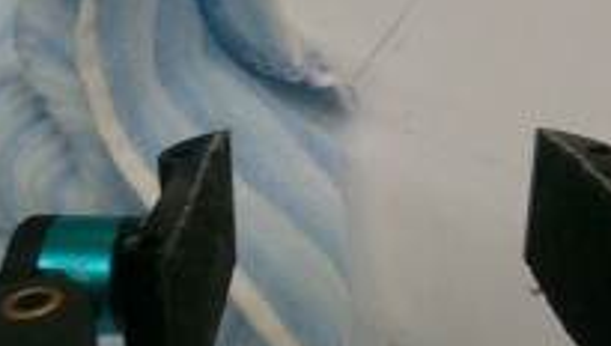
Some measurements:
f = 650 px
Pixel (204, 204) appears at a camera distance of 9 centimetres.
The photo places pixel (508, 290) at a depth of 16 centimetres.
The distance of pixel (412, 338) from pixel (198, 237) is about 9 centimetres.
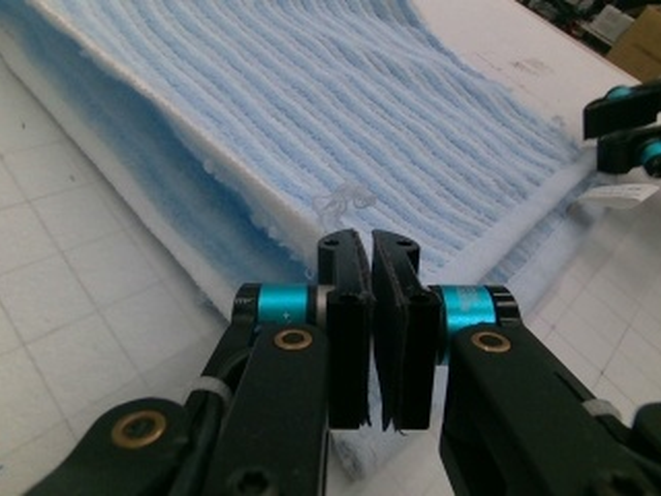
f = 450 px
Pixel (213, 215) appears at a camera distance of 15 centimetres.
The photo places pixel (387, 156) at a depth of 21 centimetres.
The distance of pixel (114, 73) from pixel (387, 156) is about 12 centimetres.
